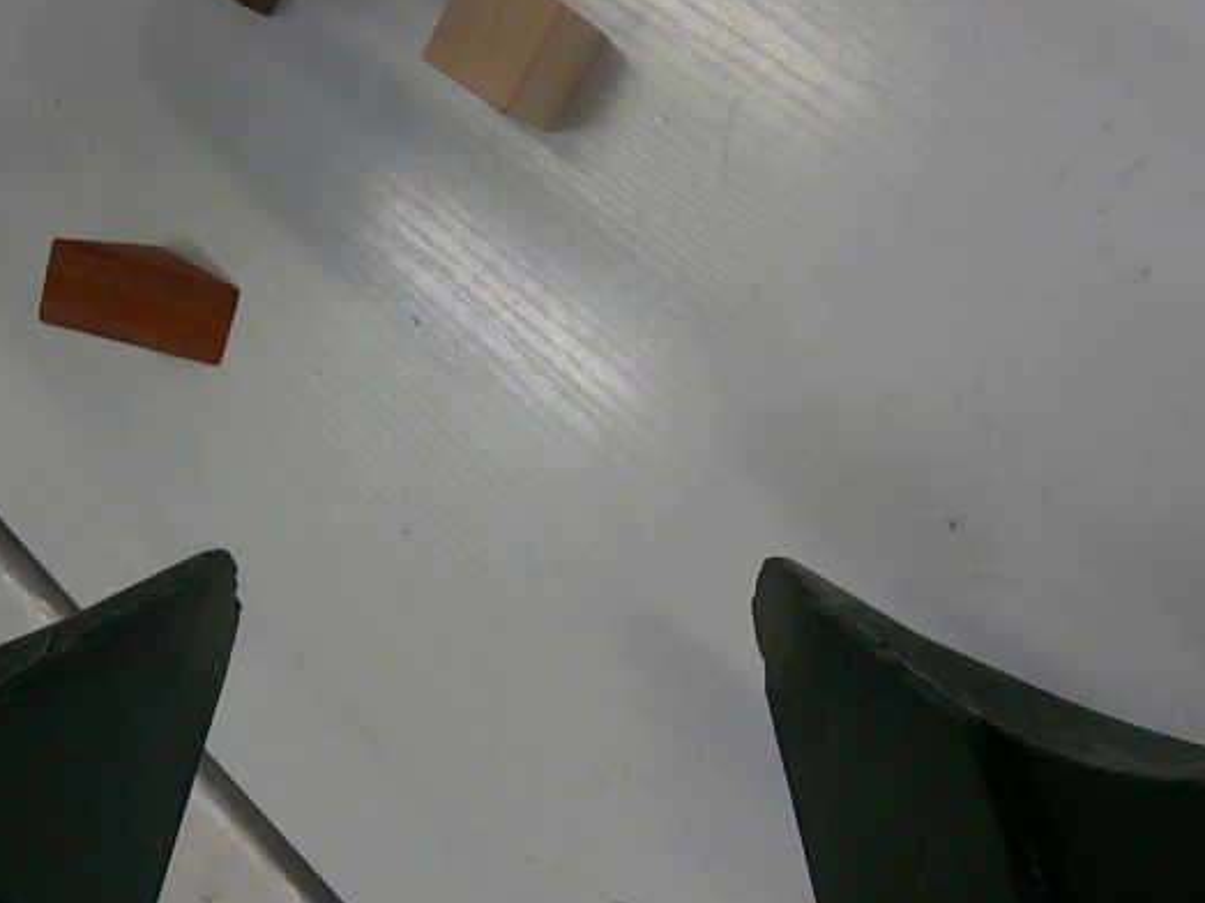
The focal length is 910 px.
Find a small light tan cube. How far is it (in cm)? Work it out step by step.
Position in the image: (510, 40)
Edges: (448, 4), (579, 85)
Size in the image = √((579 − 448)² + (85 − 4)²) = 154 px
Actual size ≈ 3.9 cm
Distance from the camera = focal length × actual size ÷ size in the image = 910 × 3.9 ÷ 154 = 23.0 cm
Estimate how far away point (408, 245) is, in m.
0.28
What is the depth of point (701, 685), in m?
0.26
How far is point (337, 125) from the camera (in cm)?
28.3
